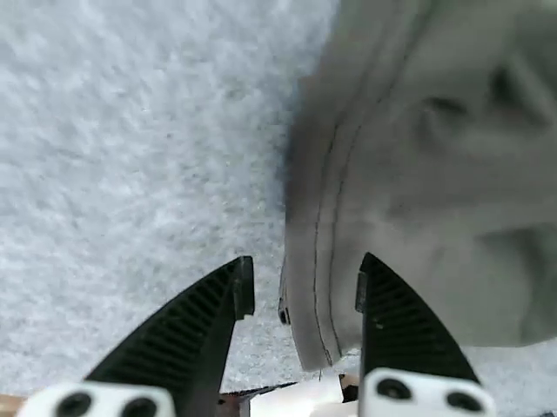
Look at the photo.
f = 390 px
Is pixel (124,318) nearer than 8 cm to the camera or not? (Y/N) N
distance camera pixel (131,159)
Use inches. 5.1
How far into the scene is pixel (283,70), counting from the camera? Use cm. 11.5
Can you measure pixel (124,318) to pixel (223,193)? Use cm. 8.7
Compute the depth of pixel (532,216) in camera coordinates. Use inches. 5.7
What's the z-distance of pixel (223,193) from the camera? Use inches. 5.5
